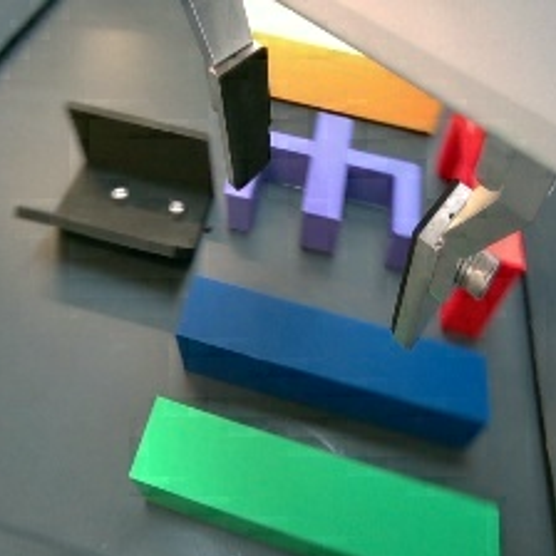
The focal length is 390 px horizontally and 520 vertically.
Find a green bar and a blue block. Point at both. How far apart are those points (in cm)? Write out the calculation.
Green bar: pixel (378, 524), depth ≈ 20.4 cm
Blue block: pixel (435, 390), depth ≈ 24.0 cm
Gap across the image ≈ 6.4 cm
Depth gap = 24.0 − 20.4 = 3.6 cm
Distance = √(gap across the image² + depth gap²) = √(6.4² + 3.6²) = 7.3 cm
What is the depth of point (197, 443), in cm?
21.6
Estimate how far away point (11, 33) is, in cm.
41.2
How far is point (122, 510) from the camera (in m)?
0.233
